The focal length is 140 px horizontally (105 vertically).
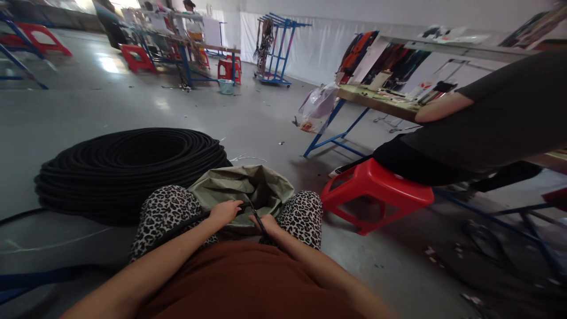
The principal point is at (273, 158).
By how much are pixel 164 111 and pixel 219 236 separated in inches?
70.04

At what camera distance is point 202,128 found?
153.7 centimetres

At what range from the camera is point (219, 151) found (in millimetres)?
900

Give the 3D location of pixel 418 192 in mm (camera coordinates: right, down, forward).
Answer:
(643, 201, 621)

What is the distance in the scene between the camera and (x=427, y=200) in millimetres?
597

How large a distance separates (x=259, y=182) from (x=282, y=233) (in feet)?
1.676

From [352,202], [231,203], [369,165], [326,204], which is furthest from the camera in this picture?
[352,202]

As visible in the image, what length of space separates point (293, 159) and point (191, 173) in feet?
2.978

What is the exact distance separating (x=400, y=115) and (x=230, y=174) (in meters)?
0.990

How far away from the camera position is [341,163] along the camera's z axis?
4.818ft

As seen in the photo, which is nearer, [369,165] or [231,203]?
[231,203]

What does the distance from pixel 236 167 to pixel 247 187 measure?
0.174 metres

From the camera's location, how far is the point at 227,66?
262.4 centimetres

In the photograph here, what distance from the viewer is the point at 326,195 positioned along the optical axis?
0.893m

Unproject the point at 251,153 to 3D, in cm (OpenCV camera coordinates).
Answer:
(-21.1, -5.7, 132.2)

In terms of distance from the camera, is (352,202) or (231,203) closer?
(231,203)

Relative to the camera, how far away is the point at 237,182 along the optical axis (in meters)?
0.754

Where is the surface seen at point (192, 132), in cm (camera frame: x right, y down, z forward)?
(-53.5, -22.1, 91.8)

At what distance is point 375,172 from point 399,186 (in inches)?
4.64

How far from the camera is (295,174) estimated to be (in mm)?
1201

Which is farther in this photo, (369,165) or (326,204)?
(326,204)

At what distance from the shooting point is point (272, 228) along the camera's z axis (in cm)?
39.7

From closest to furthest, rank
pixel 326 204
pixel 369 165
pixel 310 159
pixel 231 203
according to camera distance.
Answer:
pixel 231 203 → pixel 369 165 → pixel 326 204 → pixel 310 159
